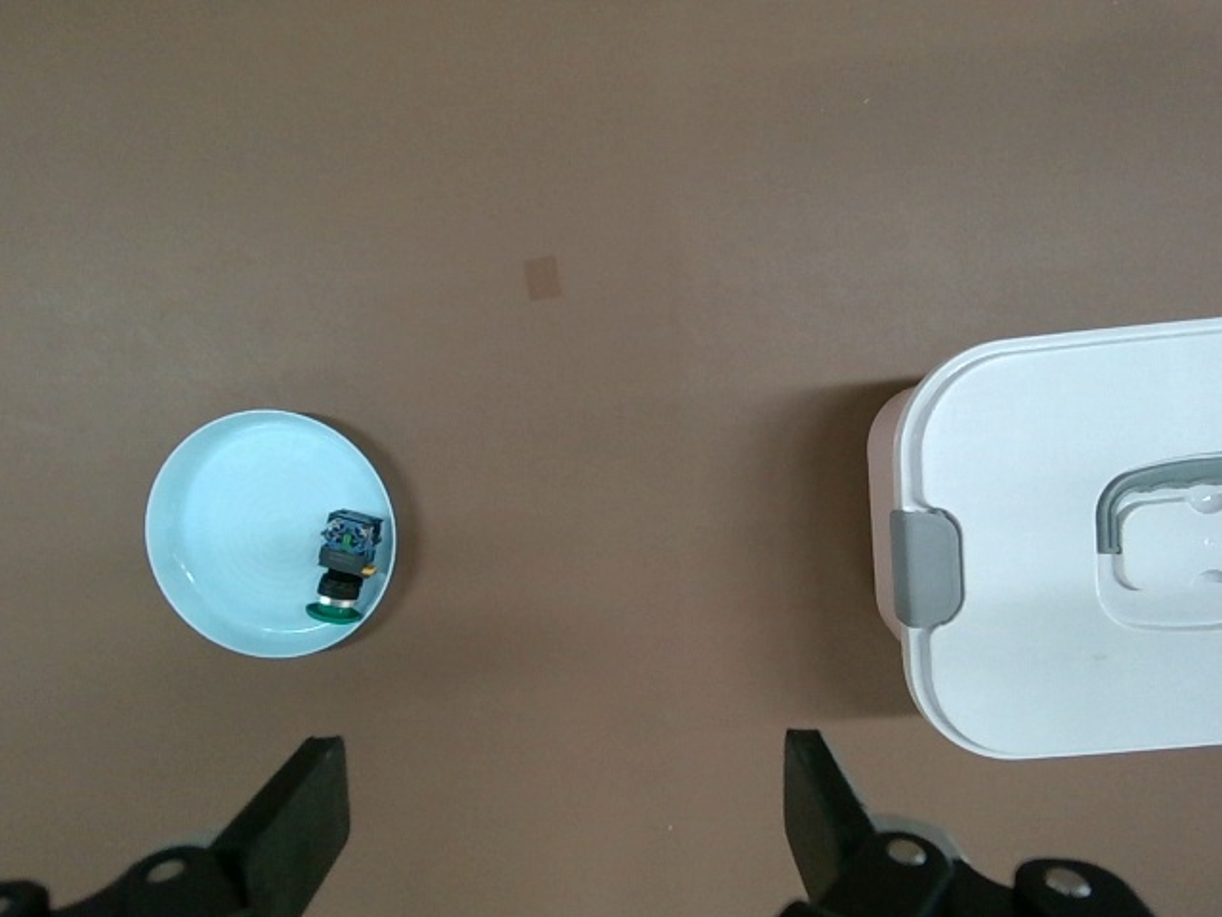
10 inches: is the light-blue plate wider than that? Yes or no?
No.
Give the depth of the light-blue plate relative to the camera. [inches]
Somewhere near 21.8 inches.
